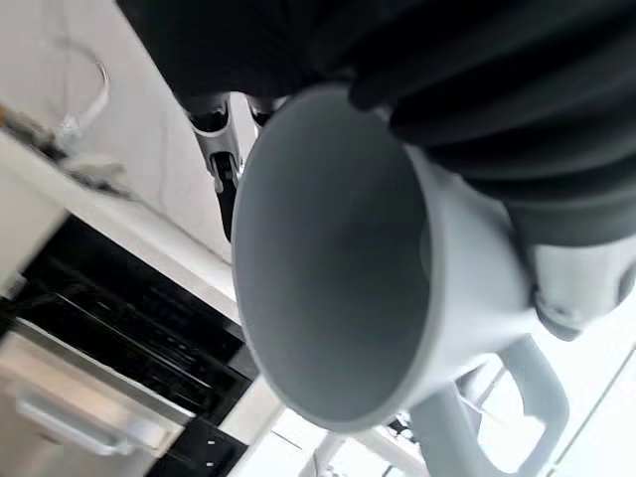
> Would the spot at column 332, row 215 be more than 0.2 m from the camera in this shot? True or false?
False.
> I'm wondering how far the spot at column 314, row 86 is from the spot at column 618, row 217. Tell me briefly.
I get 0.068 m.
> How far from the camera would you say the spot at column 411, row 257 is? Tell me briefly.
Around 0.136 m.
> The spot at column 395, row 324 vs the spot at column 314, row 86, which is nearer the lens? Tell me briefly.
That's the spot at column 314, row 86.
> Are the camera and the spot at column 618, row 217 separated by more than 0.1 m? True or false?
False.
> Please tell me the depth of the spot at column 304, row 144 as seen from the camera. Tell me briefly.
Somewhere near 0.099 m.
